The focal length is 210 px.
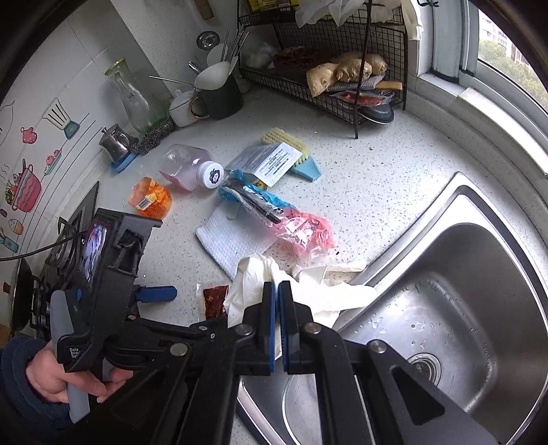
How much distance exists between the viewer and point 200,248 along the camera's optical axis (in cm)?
22.7

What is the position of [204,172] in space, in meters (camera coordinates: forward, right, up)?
(0.228, -0.081, 0.070)

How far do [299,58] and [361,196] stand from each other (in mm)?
282

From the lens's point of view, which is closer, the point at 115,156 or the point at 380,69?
the point at 380,69

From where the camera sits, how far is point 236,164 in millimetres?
256

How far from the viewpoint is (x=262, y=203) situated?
0.18m

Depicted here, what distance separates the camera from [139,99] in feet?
1.09

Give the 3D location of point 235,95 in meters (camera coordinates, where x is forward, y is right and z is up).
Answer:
(0.320, -0.072, 0.253)

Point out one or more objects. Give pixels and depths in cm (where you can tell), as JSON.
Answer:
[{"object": "stainless steel sink", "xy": [480, 273]}, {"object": "white speckled stone countertop", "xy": [376, 177], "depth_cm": 20.6}, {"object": "small lit screen", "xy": [94, 244]}, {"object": "white tiled wall", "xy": [69, 86]}, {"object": "dark blue ribbed sleeve", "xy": [13, 372]}, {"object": "round drain", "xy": [424, 366], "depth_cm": 21.8}]

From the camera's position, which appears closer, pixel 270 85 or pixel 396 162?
pixel 396 162

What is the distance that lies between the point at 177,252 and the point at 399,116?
0.37 metres

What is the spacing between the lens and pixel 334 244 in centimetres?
17.9

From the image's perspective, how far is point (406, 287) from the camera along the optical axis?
0.945 ft

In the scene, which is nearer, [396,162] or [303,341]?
[303,341]

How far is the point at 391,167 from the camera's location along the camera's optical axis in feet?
0.68

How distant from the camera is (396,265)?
0.16m

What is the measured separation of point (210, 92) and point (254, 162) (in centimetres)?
20.0

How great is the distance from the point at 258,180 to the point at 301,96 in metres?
0.18
